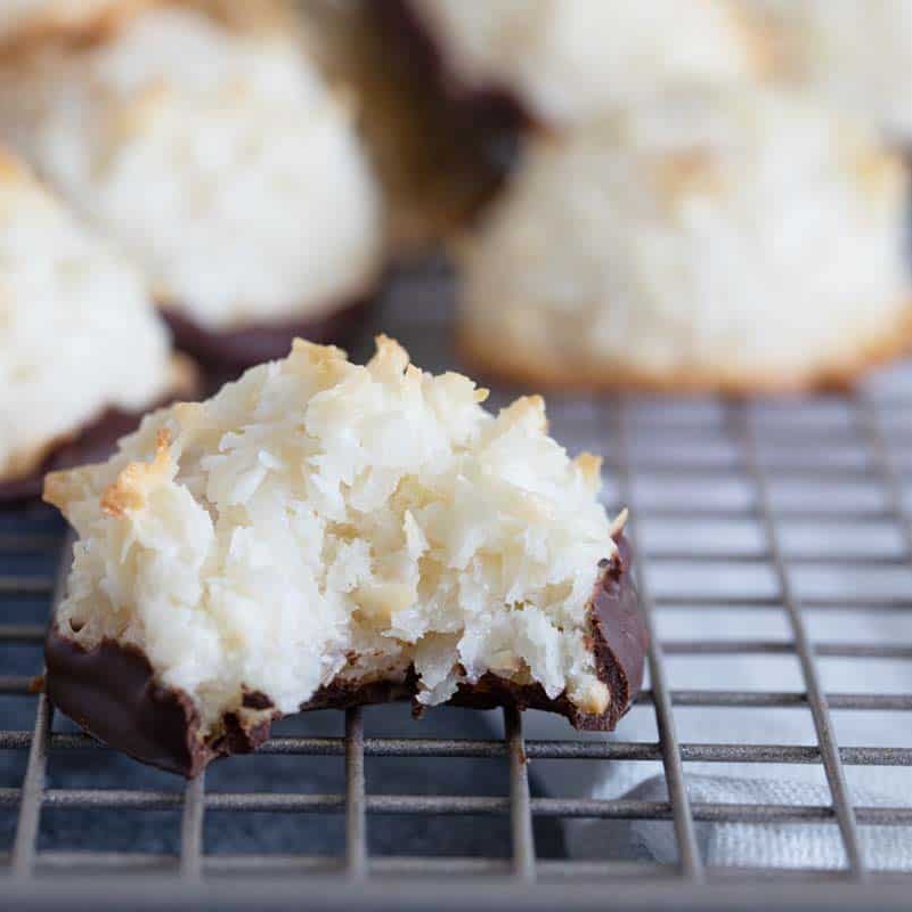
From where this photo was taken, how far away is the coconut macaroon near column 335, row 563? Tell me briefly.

Depth: 21.0 cm.

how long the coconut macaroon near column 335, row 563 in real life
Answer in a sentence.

My estimate is 4.6 cm.

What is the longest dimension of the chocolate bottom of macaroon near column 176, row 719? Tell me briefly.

Roughly 4.8 cm at its longest.

